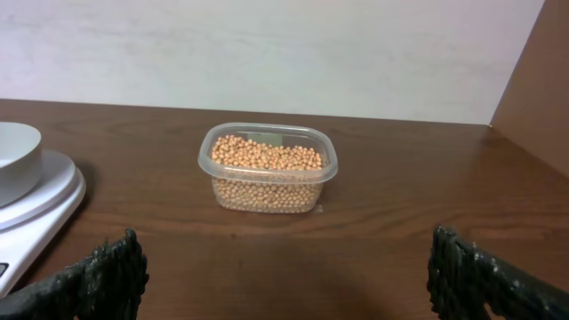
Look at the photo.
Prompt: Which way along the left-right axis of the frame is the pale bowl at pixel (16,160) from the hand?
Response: Left.

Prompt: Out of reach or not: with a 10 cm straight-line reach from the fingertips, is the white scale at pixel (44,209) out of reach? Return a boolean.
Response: True

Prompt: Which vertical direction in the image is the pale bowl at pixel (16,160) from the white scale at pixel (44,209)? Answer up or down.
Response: Up.

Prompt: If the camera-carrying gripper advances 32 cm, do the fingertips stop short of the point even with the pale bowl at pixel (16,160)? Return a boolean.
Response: False

